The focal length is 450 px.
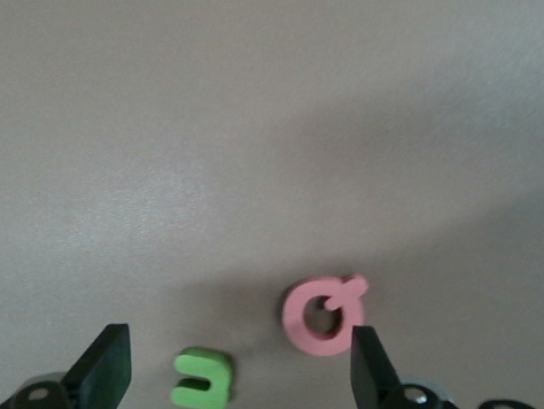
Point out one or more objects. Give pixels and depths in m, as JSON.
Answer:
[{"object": "green letter", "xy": [204, 380], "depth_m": 0.201}, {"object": "pink letter", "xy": [323, 315], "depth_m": 0.193}]

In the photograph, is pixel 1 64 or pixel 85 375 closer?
pixel 85 375

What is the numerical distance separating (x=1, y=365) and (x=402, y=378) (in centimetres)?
18.2

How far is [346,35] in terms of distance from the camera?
0.18 metres

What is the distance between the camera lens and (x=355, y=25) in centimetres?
18.3

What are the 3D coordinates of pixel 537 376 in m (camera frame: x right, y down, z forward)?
(0.111, 0.072, 0.188)

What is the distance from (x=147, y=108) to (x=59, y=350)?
11.8 centimetres

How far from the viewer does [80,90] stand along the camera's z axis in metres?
0.20

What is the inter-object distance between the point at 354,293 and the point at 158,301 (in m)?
0.09

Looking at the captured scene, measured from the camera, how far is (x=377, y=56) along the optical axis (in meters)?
0.18

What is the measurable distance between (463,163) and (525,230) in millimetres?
37

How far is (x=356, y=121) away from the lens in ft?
0.61

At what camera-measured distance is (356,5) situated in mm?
183

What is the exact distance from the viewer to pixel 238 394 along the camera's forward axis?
0.654 ft

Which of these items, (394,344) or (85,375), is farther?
(394,344)

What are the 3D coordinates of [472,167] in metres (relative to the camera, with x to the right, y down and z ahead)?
(0.083, -0.016, 0.184)

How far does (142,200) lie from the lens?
19.6 centimetres
